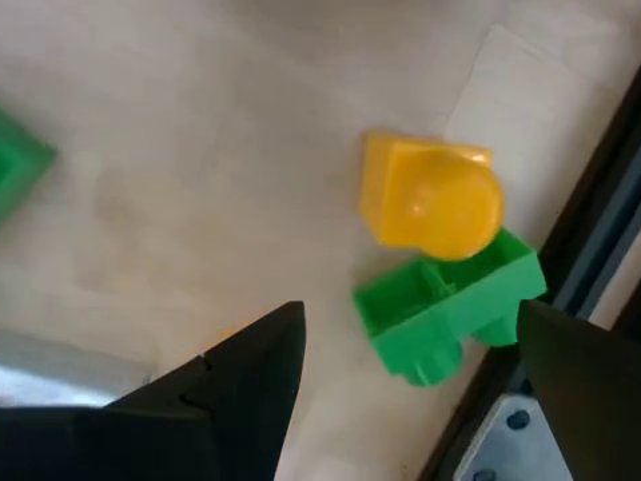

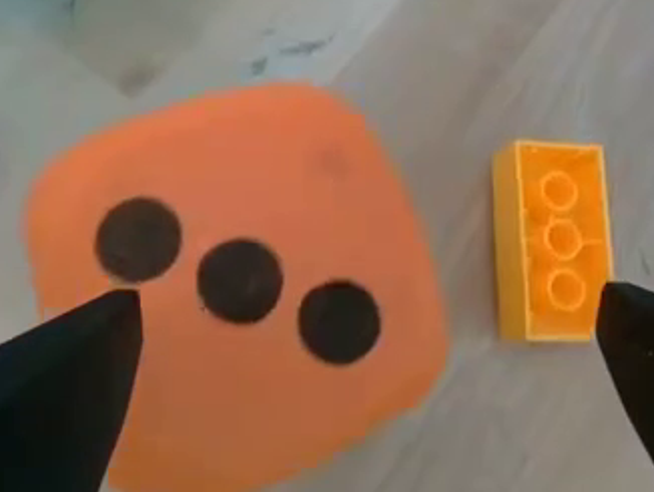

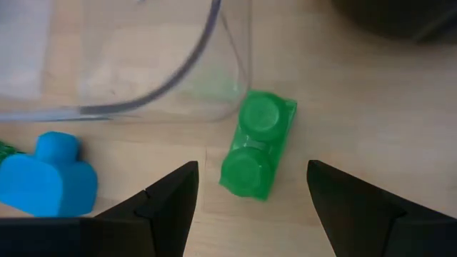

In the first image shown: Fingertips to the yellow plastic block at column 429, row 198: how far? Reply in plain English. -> Measured at the fingertips, my distance to the yellow plastic block at column 429, row 198 is 3.2 centimetres.
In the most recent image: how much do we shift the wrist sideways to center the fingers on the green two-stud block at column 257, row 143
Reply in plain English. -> The arm's lateral step to align the jaws with the green two-stud block at column 257, row 143 is 0.5 centimetres to the right.
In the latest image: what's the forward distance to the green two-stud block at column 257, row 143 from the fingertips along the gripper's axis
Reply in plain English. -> The remaining forward travel before the fingers are even with the green two-stud block at column 257, row 143 is 2.2 centimetres.
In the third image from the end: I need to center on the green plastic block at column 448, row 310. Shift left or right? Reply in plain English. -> Compared with the jaws, the green plastic block at column 448, row 310 is off to the right.
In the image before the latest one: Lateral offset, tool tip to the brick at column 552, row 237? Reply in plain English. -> The left-right offset of the brick at column 552, row 237 with respect to the end effector is 7.0 centimetres to the right.
